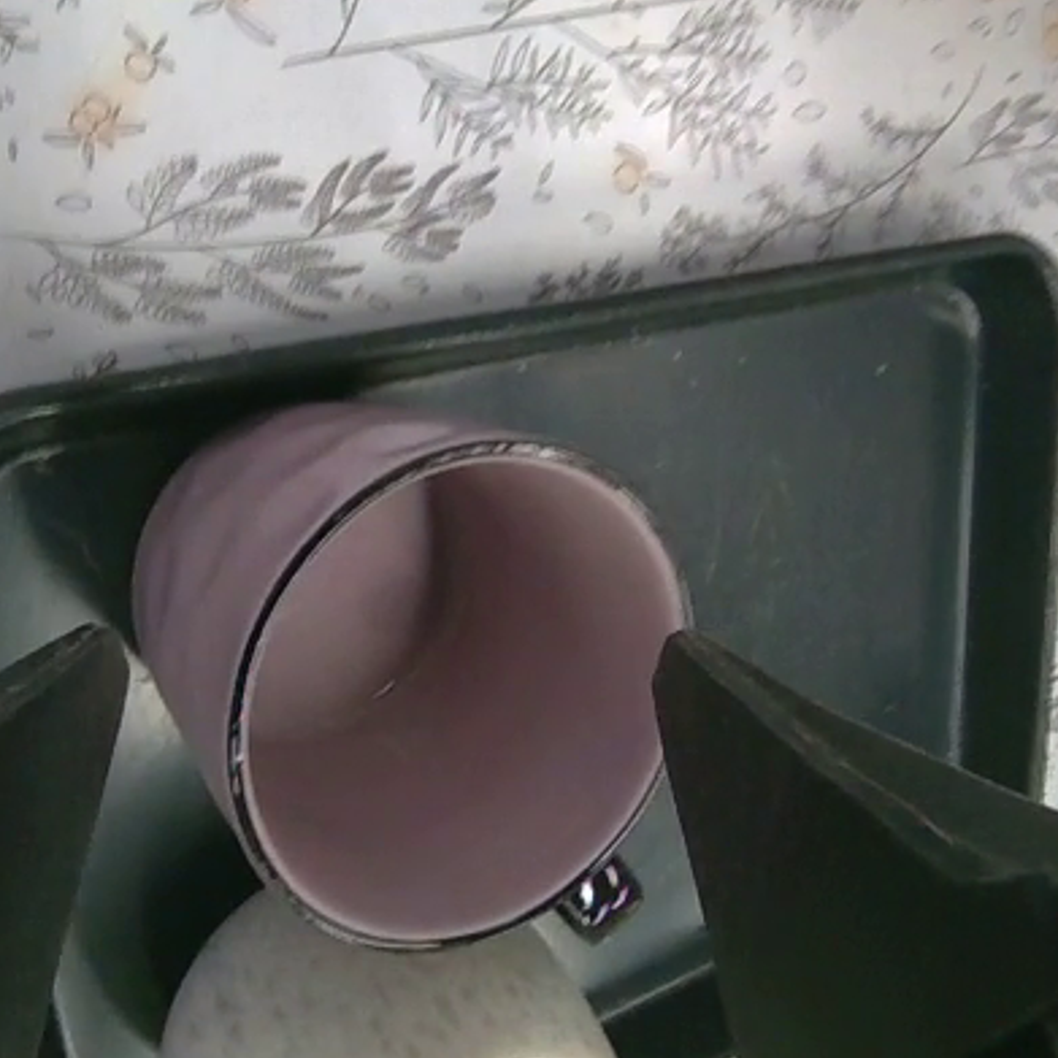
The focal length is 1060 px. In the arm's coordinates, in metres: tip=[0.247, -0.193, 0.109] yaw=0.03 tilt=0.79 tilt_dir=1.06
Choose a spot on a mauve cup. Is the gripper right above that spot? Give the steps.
Mauve cup: at (409, 615)
Going straight down, the gripper lands at: (190, 511)
Error right in the image ≈ 0.048 m
Error up in the image ≈ -0.028 m
Image right, in the arm's axes = (cos(yaw), sin(yaw)) = (cos(0.03), sin(0.03)) = (1.000, 0.030)
Image up, in the arm's axes = (-sin(yaw), cos(yaw)) = (-0.030, 1.000)
Move = error right × image right + error up × image up = 0.048 × (1.000, 0.030) + (-0.028) × (-0.030, 1.000) = (0.049, -0.027) m
New position = tip + move = (0.247, -0.193) + (0.049, -0.027) = (0.296, -0.220) m
Length of the move = √(0.049² + (-0.027)²) = 0.056 m
Lined up (within 0.02 m)? 0.056 ≥ 0.02, so no
